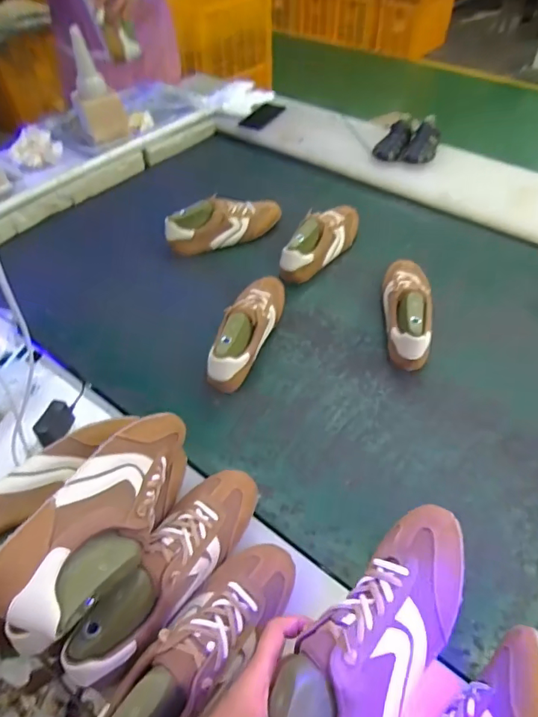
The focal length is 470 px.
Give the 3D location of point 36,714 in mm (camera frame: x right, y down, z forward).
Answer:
(-548, 840, 1110)

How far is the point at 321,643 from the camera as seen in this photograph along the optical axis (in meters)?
0.359

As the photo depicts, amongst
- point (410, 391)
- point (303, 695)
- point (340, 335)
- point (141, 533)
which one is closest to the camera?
point (303, 695)

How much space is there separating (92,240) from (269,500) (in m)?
0.743

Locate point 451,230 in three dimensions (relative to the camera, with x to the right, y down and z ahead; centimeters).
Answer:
(42.8, -30.2, 110.7)

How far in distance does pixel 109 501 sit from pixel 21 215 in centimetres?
84.5

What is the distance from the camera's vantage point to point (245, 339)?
780 mm

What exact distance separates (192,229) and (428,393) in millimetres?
579

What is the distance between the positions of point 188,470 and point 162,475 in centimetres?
12.0

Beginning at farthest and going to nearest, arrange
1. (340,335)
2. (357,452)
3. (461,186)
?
1. (461,186)
2. (340,335)
3. (357,452)

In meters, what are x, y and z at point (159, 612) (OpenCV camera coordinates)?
(-0.112, 0.260, 0.483)

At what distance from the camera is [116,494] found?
468mm

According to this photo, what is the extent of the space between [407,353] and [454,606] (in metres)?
0.462

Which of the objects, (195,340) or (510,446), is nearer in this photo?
(510,446)

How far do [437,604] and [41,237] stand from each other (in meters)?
1.065

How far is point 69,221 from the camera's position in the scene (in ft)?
3.639

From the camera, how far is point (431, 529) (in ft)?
1.347

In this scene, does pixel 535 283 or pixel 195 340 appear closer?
pixel 195 340

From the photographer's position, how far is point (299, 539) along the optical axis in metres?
0.617

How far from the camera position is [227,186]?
1.218 metres

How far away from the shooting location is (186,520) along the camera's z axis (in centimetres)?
54.2

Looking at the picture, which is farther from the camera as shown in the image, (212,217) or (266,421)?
(212,217)

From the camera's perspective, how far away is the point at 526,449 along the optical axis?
728 millimetres
